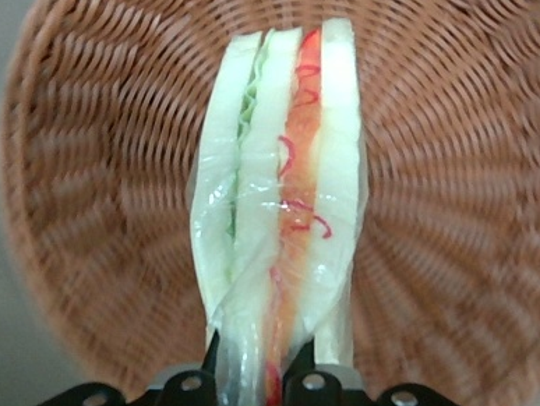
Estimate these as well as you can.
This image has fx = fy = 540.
Q: the depth at the spot at pixel [78, 67]? Reply in plain English.
A: 25.8 cm or so.
Q: Camera distance of the spot at pixel [190, 306]? Reply in plain English.
A: Maybe 30.9 cm.
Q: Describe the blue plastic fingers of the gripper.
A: The gripper's fingers are black, not blue.
Q: Can you tell how far the basket @ [473, 105] is from the camera? Reply in plain English.
A: 26.7 cm from the camera.
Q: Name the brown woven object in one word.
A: Basket
Q: How far is the spot at pixel [352, 173] from me, looking through this camera? Reply in plain English.
A: About 14.5 cm from the camera.
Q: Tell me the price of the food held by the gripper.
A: Can't tell from the photo.
